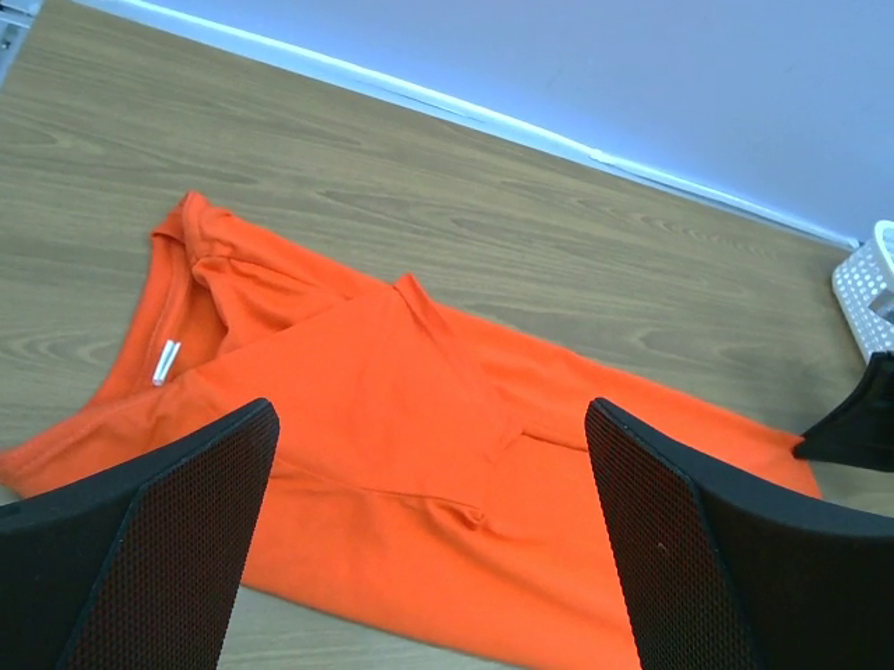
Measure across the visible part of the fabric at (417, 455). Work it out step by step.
True size: about 23.7 cm
Edge pixels: (351, 619), (473, 318)
Size in pixels = sqrt((473 - 351)^2 + (619 - 318)^2) = 325 px
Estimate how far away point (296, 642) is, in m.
0.30
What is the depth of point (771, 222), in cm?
77.9
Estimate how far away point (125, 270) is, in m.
0.36
